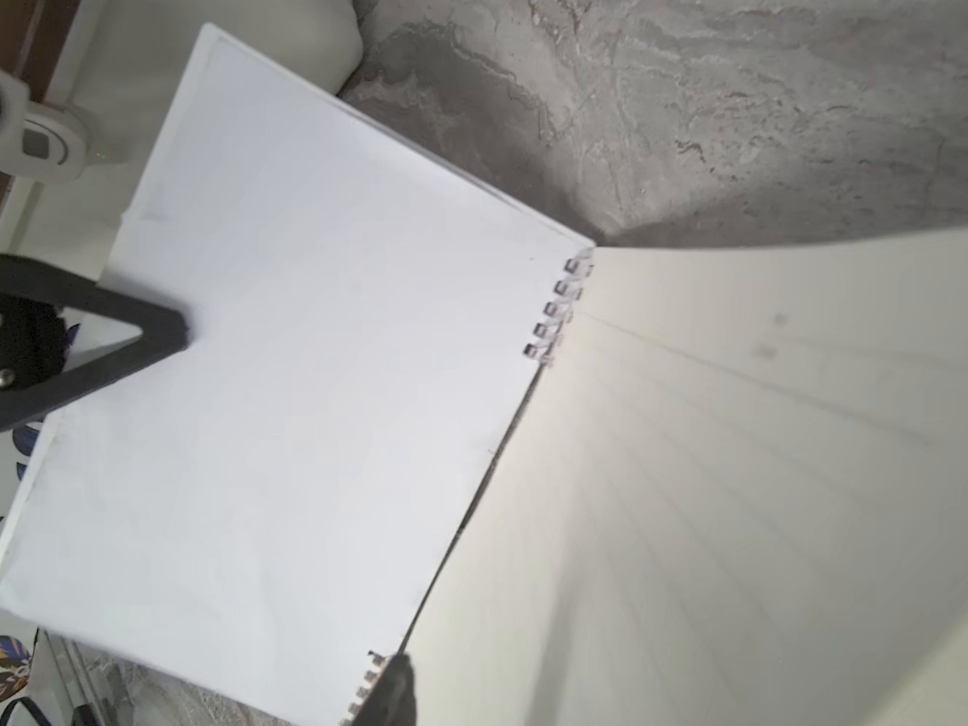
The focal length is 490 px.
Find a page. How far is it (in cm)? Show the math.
Position in the image: (241, 507)
Edges: (172, 673), (396, 138)
Span in pixels = √((396 − 172)² + (673 − 138)²) = 580 px
True span ≈ 25.7 cm
Distance from the camera = focal length × true span / span in pixels = 490 × 25.7 / 580 = 21.7 cm
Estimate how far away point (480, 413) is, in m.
0.23
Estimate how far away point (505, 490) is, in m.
0.21
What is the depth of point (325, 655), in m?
0.24
